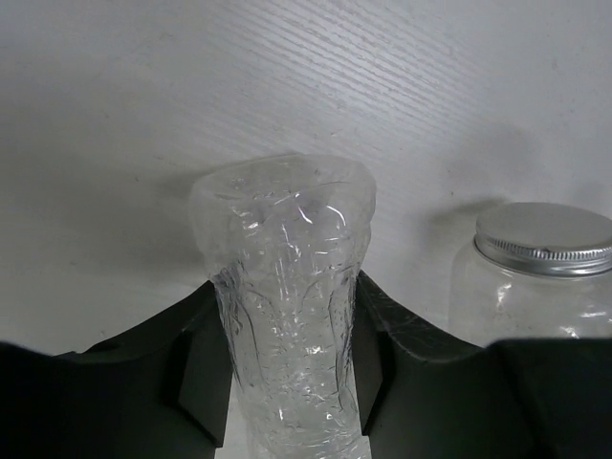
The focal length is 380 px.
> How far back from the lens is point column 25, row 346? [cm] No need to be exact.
15 centimeters
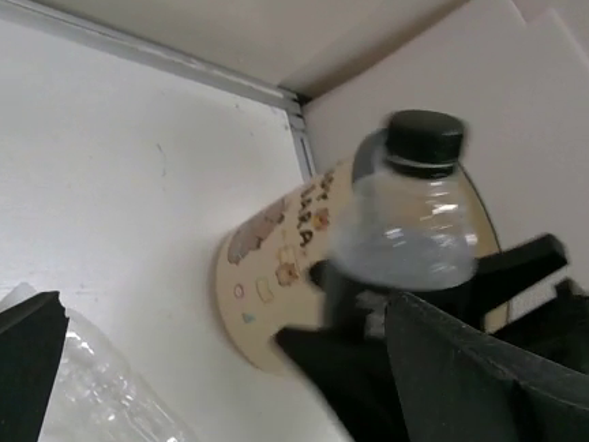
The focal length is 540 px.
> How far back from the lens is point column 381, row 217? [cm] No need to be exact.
21 centimeters
